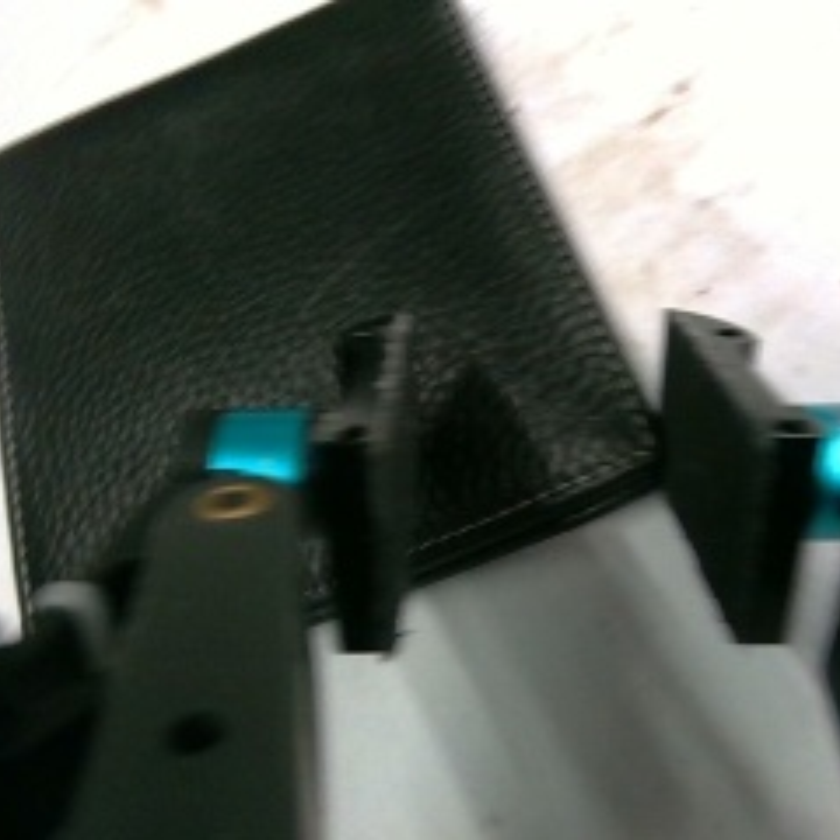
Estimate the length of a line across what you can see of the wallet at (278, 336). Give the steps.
True size ~ 9.9 cm
Edges: (5, 450), (555, 221)
Size in pixels = sqrt((555 - 5)**2 + (450 - 221)**2) = 596 px
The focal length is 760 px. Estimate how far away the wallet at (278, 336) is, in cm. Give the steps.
Depth = focal length * true size / size in pixels = 760 * 9.9 / 596 = 12.6 cm
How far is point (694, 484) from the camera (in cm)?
8.8
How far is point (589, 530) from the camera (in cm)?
10.8
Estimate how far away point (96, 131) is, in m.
0.153
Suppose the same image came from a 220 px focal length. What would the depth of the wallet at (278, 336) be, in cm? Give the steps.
Depth = focal length * true size / size in pixels = 220 * 9.9 / 596 = 3.7 cm
